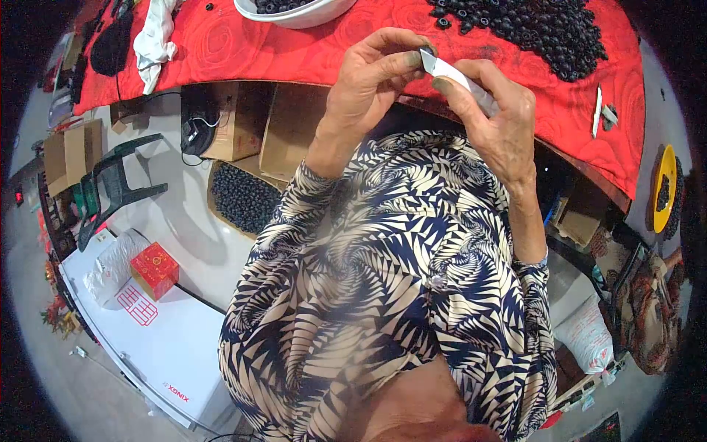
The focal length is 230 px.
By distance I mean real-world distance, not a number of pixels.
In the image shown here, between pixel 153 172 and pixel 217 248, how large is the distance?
2.085ft

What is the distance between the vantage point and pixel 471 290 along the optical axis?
0.193 meters

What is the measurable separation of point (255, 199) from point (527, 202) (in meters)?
0.711

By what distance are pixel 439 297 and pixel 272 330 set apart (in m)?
0.144

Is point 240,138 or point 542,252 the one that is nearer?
point 542,252

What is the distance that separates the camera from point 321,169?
0.270 m

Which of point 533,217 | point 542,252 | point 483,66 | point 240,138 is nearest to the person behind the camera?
point 483,66

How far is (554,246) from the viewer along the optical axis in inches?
30.05

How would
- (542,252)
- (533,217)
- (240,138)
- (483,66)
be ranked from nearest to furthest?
(483,66) < (533,217) < (542,252) < (240,138)

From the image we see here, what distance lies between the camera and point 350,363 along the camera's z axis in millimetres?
118

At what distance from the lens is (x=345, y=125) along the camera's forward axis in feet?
0.689

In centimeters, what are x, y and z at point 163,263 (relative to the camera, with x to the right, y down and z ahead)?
(-122.9, 23.7, 109.7)

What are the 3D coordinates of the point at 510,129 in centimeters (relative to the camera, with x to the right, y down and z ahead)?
(12.2, -7.5, 12.9)

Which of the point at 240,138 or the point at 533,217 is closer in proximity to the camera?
the point at 533,217

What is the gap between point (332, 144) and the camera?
237 mm

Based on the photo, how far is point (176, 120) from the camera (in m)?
0.756

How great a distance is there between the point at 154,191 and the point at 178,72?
1136 millimetres

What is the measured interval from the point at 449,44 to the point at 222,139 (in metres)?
0.664

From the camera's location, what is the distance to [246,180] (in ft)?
2.205

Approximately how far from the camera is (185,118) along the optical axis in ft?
1.839

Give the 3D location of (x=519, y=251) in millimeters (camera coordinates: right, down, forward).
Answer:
(249, 35, 265)

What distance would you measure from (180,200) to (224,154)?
2.044ft

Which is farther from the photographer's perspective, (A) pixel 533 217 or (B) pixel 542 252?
(B) pixel 542 252
